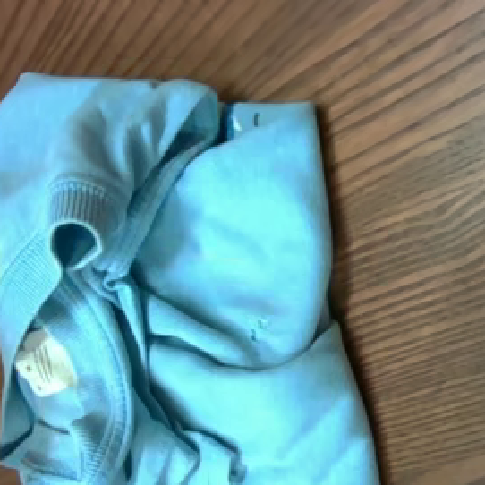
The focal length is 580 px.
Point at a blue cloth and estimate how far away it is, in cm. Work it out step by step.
Position in the image: (194, 453)
Opposite edges: (3, 374), (334, 321)
Apparent span = √((334 − 3)² + (374 − 321)²) = 335 px
Actual span ≈ 13.4 cm
Distance = focal length × actual span / apparent span = 580 × 13.4 / 335 = 23.2 cm
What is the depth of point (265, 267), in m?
0.21
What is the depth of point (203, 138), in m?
0.22
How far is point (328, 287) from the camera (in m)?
0.23
